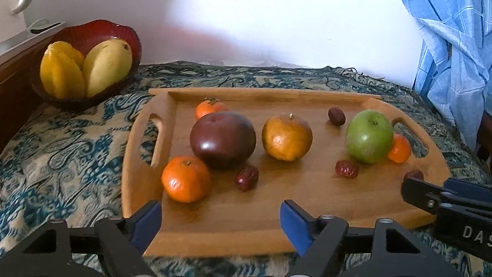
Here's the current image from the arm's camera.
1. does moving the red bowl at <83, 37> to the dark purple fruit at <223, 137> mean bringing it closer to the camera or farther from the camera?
closer
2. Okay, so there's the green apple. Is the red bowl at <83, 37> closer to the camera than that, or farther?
farther
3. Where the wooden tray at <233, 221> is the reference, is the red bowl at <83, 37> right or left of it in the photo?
left
